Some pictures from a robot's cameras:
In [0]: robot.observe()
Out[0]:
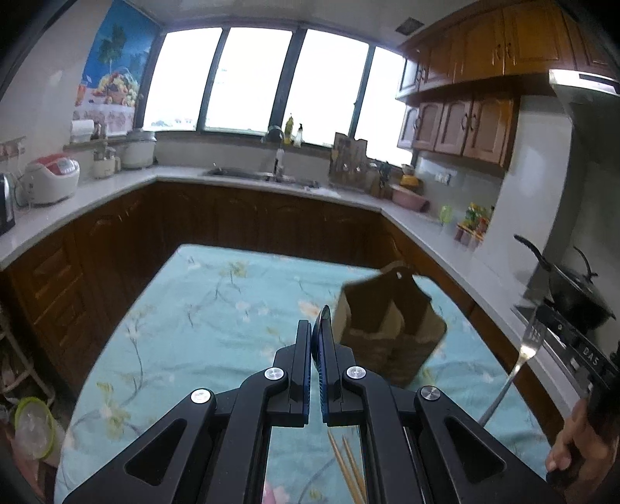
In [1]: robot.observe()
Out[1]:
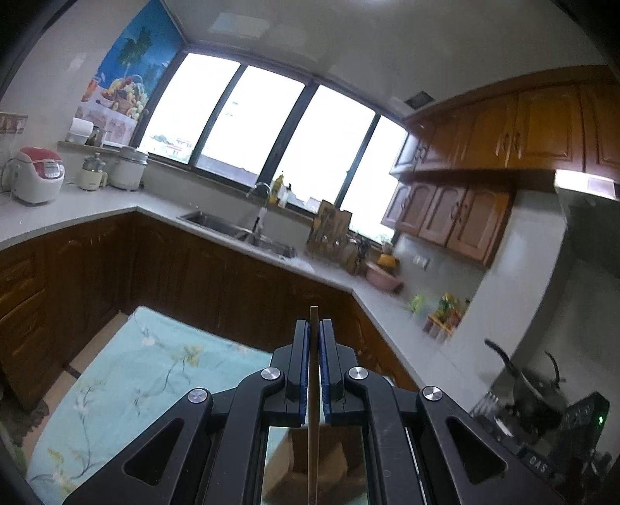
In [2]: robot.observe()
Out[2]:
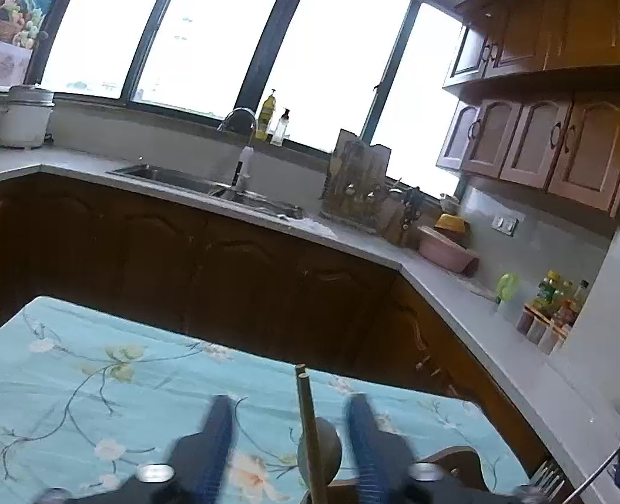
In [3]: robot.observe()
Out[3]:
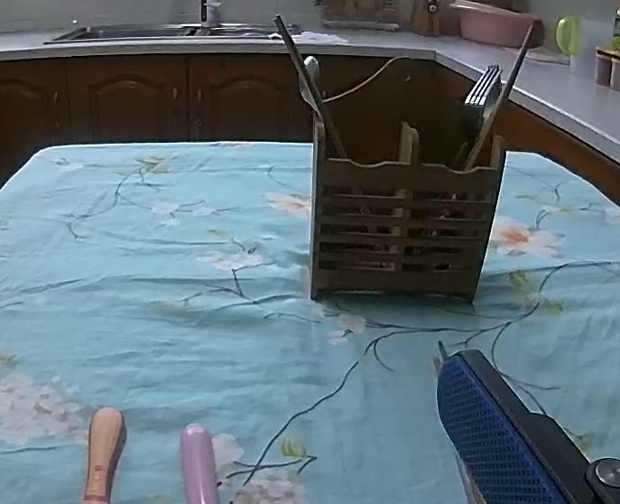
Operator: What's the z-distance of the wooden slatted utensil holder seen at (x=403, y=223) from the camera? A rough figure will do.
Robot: 43 cm
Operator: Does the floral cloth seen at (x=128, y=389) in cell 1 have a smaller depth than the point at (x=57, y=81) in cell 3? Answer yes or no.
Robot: Yes
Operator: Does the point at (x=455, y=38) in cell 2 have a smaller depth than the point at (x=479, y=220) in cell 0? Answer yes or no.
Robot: No
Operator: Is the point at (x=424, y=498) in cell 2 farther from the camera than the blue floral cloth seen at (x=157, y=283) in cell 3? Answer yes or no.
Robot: No
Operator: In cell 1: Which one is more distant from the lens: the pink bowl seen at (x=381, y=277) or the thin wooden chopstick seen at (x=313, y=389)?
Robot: The pink bowl
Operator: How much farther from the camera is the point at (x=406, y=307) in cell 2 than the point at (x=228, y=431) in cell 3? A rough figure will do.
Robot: 87 cm
